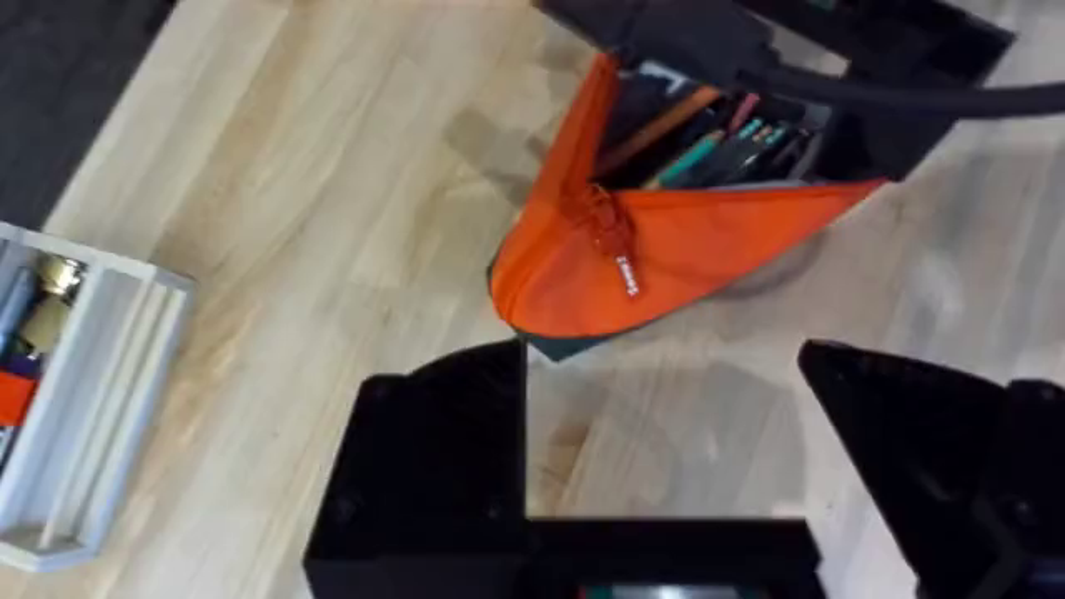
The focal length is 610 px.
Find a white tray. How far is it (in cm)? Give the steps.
Pixel: (77, 400)
Endpoints: (80, 561), (108, 253)
Size in pixels = √((108 − 80)² + (561 − 253)²) = 309 px
Physical size ≈ 18.7 cm
Depth = focal length × physical size ÷ size in pixels = 610 × 18.7 ÷ 309 = 36.9 cm
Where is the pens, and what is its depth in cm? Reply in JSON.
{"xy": [714, 142], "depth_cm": 35.3}
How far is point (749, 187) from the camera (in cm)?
30.3
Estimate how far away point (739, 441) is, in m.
0.353
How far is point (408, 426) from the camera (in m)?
0.142
